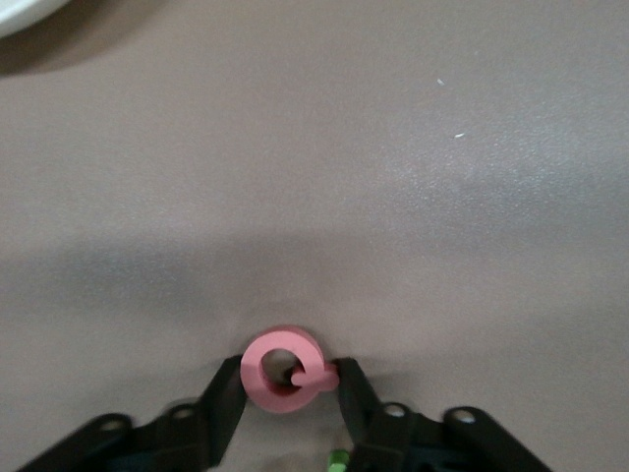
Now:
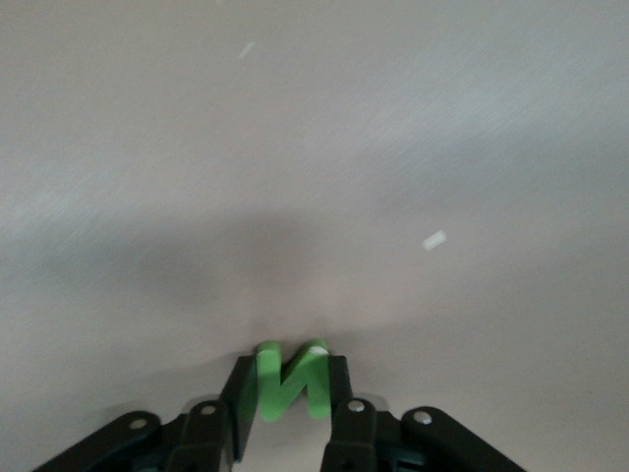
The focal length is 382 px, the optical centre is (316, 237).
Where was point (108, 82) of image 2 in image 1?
[324, 154]
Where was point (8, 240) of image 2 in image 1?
[210, 305]
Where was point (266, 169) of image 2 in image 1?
[477, 248]
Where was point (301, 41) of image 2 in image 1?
[521, 120]
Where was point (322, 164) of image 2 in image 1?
[536, 246]
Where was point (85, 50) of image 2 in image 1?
[305, 123]
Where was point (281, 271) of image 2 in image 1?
[484, 356]
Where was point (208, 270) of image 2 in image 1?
[408, 350]
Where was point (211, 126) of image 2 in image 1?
[424, 202]
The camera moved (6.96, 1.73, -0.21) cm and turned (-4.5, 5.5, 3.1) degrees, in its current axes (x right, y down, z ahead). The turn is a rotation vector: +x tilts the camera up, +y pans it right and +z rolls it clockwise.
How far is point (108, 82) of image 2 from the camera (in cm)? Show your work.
In image 1: (324, 154)
Lens distortion: small
Without the rotation = (324, 154) rotated by (4.5, -5.5, -3.1) degrees = (282, 122)
Parallax in x = 282 - 108 = 174 px
Pixels from centre = 282 - 316 = -34 px
Depth = (focal length * move right - pixels from centre * move ahead) / parallax = (382 * 6.96 - (-34) * (-0.21)) / 174 = (2658.72 - 7.14) / 174 = 2651.58 / 174 = 15.2 cm
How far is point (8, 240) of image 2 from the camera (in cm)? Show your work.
In image 1: (210, 305)
Lens distortion: small
Without the rotation = (210, 305) rotated by (4.5, -5.5, -3.1) degrees = (174, 283)
Parallax in x = 174 - 8 = 166 px
Pixels from centre = 174 - 316 = -142 px
Depth = (focal length * move right - pixels from centre * move ahead) / parallax = (382 * 6.96 - (-142) * (-0.21)) / 166 = (2658.72 - 29.82) / 166 = 2628.9 / 166 = 15.8 cm
